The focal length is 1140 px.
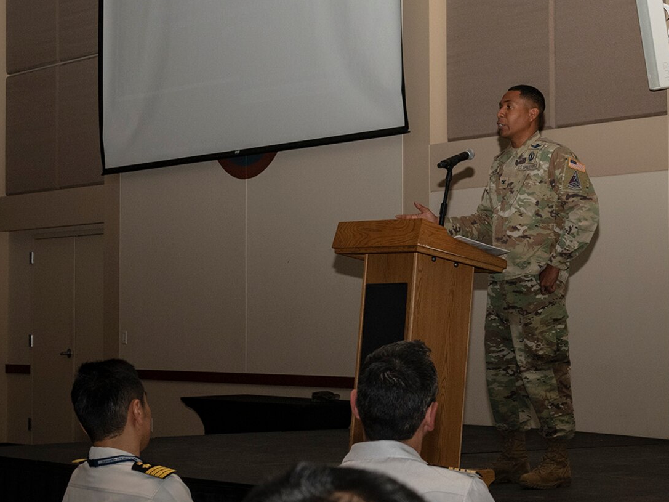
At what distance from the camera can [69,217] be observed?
9.56 m

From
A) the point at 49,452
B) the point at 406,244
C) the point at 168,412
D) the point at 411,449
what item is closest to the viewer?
the point at 411,449

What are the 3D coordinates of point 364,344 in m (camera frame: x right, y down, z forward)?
(0.10, 0.32, 3.89)

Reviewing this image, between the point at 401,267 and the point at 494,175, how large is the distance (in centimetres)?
65

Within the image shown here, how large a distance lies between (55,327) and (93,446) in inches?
288

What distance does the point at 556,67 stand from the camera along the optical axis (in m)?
6.59

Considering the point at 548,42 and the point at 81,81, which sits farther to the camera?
the point at 81,81

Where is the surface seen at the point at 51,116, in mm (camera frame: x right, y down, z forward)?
(-2412, -1142, 9738)

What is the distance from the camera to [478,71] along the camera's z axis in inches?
273

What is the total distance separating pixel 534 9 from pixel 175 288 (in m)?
3.49

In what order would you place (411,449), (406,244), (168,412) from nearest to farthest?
(411,449), (406,244), (168,412)

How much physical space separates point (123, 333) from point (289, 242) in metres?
1.98

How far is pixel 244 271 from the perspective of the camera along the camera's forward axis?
816 centimetres

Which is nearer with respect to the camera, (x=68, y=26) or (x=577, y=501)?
(x=577, y=501)

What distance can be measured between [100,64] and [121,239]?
139cm

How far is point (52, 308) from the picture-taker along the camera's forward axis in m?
10.1

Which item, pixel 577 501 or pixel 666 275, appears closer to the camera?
pixel 577 501

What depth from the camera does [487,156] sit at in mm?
6813

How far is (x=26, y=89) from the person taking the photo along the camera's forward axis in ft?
32.8

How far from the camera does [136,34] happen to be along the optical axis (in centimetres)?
872

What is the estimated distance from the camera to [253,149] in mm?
7914

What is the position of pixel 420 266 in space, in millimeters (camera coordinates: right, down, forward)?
(280, 51, 3725)

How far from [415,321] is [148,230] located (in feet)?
18.0
